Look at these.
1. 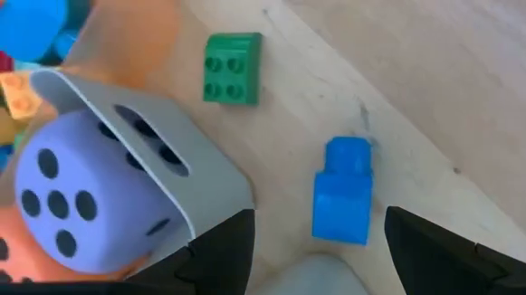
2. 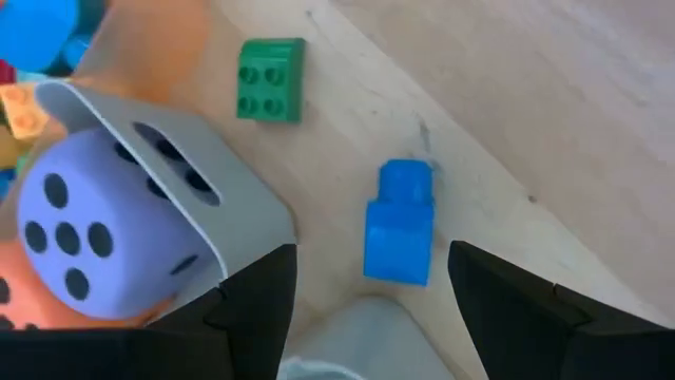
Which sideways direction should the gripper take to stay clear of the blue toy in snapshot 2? right
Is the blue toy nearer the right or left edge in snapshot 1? left
